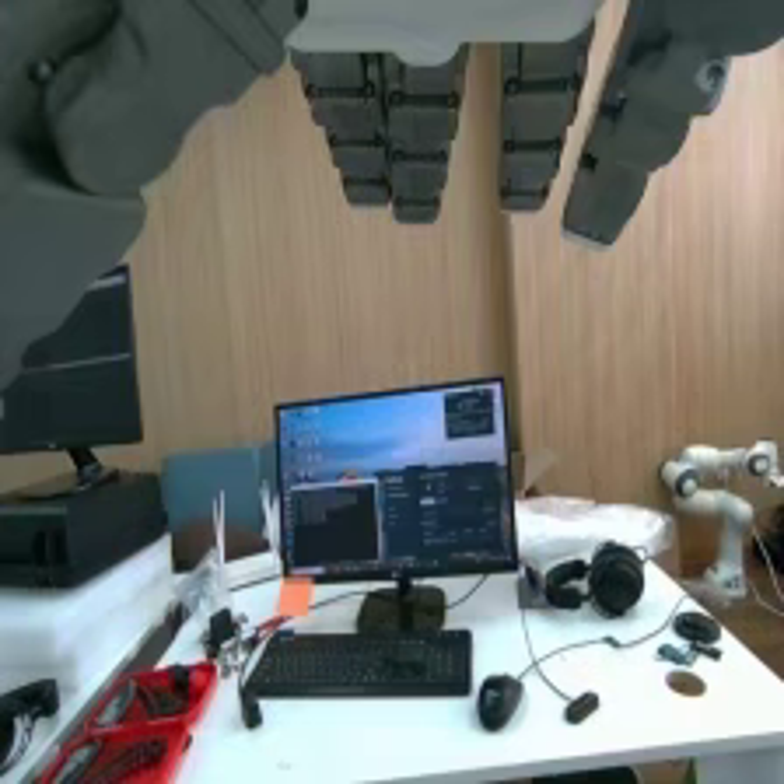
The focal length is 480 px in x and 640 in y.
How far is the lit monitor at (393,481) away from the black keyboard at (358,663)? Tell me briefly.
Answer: Around 29.4 cm, point to point.
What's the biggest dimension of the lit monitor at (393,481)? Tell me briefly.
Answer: I'd guess 52.6 cm.
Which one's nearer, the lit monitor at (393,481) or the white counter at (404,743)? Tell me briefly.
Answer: It's the white counter.
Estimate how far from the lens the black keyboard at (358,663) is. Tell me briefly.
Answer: The depth is 93.9 cm.
